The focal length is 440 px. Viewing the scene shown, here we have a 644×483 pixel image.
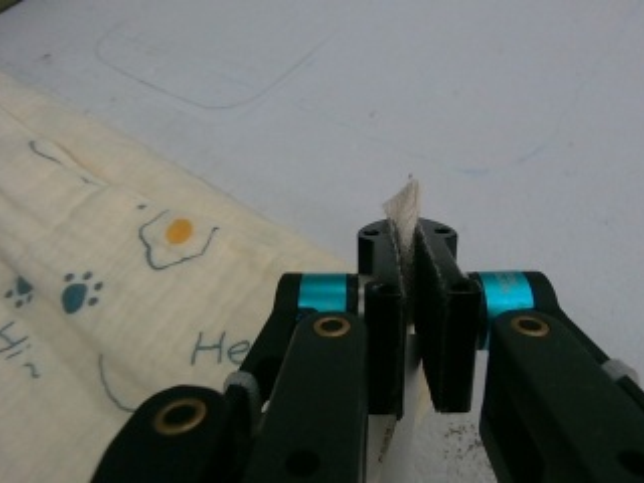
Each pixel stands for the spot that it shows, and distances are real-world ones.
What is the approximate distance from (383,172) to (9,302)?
0.159 m

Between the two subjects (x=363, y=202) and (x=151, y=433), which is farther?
(x=363, y=202)

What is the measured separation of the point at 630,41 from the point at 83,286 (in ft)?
0.844

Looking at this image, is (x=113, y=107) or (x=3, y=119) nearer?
(x=3, y=119)

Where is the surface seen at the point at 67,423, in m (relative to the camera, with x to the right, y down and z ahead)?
(-0.082, 0.059, 0.149)

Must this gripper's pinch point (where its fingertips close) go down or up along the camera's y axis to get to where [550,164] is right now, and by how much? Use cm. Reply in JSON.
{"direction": "up", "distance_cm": 3.7}

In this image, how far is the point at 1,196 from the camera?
19.0 cm

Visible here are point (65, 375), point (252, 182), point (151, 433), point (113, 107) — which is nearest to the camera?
point (151, 433)

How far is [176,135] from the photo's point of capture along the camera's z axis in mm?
222

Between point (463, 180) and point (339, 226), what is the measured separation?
53mm

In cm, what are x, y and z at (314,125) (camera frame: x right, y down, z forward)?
(-0.3, -5.4, 20.7)

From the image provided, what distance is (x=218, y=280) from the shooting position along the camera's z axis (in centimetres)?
13.7

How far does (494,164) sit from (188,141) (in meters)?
0.143

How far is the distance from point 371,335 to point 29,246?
0.488 ft

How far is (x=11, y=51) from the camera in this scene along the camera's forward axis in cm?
30.6

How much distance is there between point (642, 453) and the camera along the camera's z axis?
0.139 feet

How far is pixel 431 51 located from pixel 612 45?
8.6 cm

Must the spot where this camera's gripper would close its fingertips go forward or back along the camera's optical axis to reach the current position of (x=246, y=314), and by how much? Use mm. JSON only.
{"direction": "forward", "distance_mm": 25}

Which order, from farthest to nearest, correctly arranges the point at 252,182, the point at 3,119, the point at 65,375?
the point at 3,119, the point at 252,182, the point at 65,375

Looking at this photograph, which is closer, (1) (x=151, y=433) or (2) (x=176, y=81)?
(1) (x=151, y=433)

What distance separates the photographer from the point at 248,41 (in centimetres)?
25.9

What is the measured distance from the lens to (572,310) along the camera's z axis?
13.4 centimetres

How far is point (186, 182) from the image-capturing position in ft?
0.663

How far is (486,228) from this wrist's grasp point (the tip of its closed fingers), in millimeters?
64

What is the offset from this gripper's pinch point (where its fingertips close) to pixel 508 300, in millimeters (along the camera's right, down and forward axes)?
(15, 4, -37)

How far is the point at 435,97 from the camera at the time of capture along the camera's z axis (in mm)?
202

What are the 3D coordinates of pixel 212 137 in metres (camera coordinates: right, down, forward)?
(-0.052, -0.050, 0.216)
